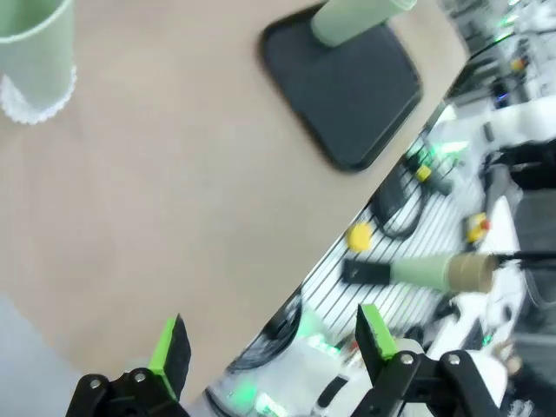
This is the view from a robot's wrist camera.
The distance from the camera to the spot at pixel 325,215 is 45.2 cm.
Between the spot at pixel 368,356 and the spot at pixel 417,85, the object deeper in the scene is the spot at pixel 417,85.
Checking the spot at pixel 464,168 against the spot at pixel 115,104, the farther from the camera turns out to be the spot at pixel 464,168.
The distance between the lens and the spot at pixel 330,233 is 45.4 cm.
